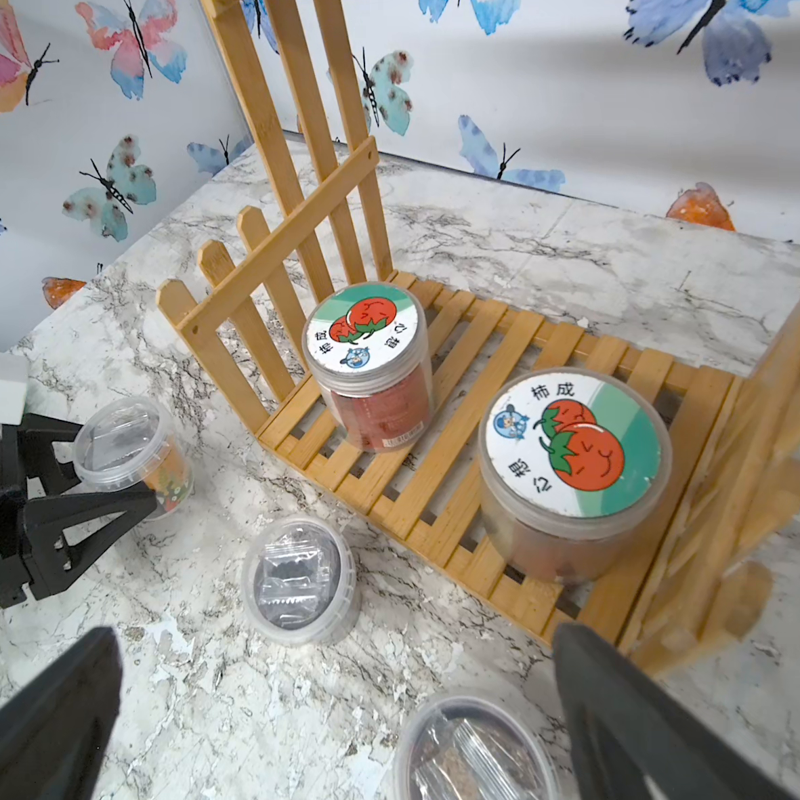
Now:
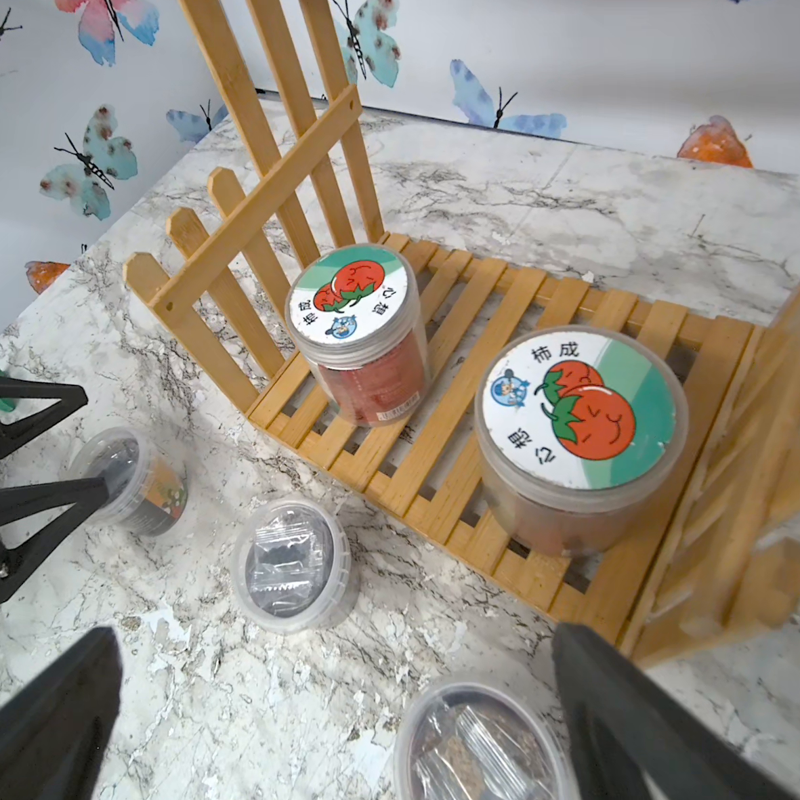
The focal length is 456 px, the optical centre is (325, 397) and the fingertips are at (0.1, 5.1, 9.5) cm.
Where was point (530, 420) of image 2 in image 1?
[528, 451]
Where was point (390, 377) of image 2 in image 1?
[398, 406]
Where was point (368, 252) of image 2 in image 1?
[381, 289]
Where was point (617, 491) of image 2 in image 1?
[607, 520]
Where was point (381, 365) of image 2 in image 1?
[390, 394]
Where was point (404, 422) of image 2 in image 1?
[407, 449]
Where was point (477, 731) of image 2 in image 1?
[474, 744]
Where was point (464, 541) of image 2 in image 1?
[462, 565]
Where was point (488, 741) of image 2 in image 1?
[483, 753]
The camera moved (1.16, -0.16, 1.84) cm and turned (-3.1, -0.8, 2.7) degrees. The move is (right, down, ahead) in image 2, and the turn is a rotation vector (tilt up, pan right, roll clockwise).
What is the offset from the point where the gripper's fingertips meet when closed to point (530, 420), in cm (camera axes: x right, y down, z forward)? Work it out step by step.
Match in image 1: (528, 451)
Lens distortion: small
With the camera's turn undone = (528, 451) rotated by (3.1, 0.8, -2.7) degrees = (537, 417)
Disparity in x = 537 − 530 = 7 px, too small to triangulate
Depth by eye ≈ 20.4 cm
Right of the camera = (x − centre x) × depth ÷ focal length = (530 − 325) × 20.4 ÷ 456 = 9.2 cm
Down from the camera = (y − centre y) × depth ÷ focal length = (420 − 397) × 20.4 ÷ 456 = 1.0 cm
From the fingertips = (right, down, depth) − fingertips = (9.2, 1.0, 20.4) − (0.1, 5.1, 9.5) = (9.1, -4.1, 10.9) cm
Between the fingers? no
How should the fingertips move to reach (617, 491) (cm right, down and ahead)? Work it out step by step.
Match in image 1: (607, 520)
Lens distortion: small, but non-square pixels can throw off triangulation
Depth by eye ≈ 18.1 cm
Right of the camera ≈ 11.6 cm
Down from the camera ≈ 3.5 cm
From the fingertips = (right, down, depth) − fingertips = (11.6, 3.5, 18.1) − (0.1, 5.1, 9.5) = (11.5, -1.6, 8.6) cm
Between the fingers? no
